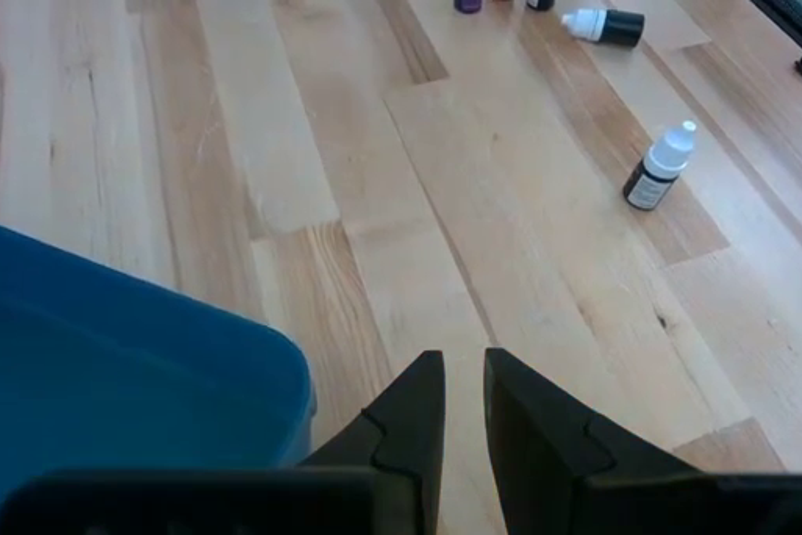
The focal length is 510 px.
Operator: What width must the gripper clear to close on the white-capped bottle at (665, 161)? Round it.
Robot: The breadth of the white-capped bottle at (665, 161) is about 2 centimeters.
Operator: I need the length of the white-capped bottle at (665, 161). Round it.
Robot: The estimate for the length of the white-capped bottle at (665, 161) is 5 centimeters.
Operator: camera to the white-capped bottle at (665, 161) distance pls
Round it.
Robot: The range from the camera to the white-capped bottle at (665, 161) is 23 centimeters.
